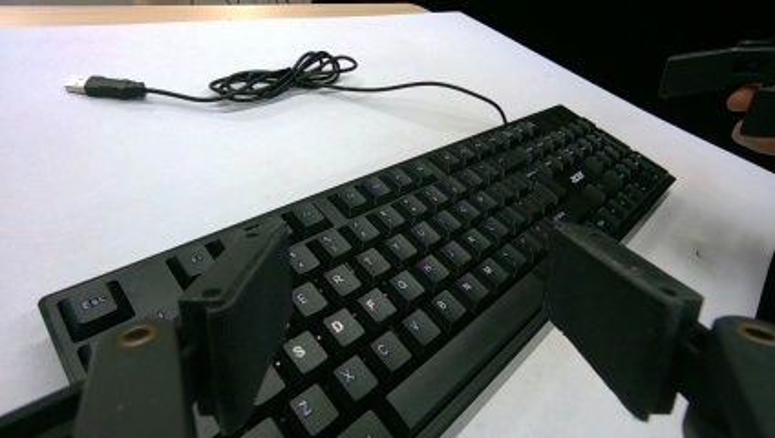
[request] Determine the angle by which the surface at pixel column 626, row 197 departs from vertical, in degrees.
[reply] ~88 deg
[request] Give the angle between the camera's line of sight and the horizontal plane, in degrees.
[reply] ~42 deg
